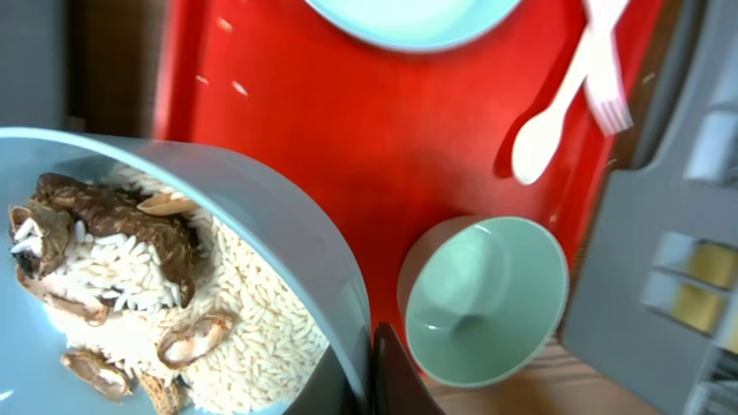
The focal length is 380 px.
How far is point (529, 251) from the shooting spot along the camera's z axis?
27.0 centimetres

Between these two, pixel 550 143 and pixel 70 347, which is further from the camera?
pixel 550 143

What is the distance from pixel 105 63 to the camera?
187 mm

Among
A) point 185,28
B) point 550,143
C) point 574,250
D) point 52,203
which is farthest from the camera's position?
point 574,250

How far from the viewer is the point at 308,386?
62 millimetres

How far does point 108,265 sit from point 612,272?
1.081 ft

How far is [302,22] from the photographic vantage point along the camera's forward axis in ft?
0.684

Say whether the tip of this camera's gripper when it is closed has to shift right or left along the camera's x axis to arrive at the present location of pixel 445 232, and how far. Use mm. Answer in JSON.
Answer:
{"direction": "right", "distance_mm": 51}

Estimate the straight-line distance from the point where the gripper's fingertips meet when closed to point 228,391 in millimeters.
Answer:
55

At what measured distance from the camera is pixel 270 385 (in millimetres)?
115

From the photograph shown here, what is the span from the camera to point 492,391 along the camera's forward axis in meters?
0.321

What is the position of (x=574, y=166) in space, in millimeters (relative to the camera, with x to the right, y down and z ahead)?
(157, -33, 285)

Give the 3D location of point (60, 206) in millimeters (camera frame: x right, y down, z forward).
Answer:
(-81, -1, 97)

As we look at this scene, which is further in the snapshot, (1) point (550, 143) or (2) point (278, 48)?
(1) point (550, 143)

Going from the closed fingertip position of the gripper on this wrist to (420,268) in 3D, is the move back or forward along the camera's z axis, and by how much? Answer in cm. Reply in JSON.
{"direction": "forward", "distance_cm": 13.9}

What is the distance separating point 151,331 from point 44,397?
3.9 centimetres

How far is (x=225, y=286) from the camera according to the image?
0.113 m

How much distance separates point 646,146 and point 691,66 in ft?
0.193

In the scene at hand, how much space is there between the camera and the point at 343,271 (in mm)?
92

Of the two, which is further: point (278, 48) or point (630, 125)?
point (630, 125)

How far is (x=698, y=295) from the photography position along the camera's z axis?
24.4 centimetres

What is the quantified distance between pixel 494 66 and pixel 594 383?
0.315 metres

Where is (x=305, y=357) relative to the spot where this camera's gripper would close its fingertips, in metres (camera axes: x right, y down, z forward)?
(-0.019, 0.011, 0.018)

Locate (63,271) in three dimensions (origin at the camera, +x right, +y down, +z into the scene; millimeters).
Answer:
(-83, 17, 100)

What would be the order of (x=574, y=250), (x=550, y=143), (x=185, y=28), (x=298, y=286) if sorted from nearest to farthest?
(x=298, y=286) → (x=185, y=28) → (x=550, y=143) → (x=574, y=250)

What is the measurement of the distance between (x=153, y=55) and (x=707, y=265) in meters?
0.357

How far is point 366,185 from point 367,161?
0.049 feet
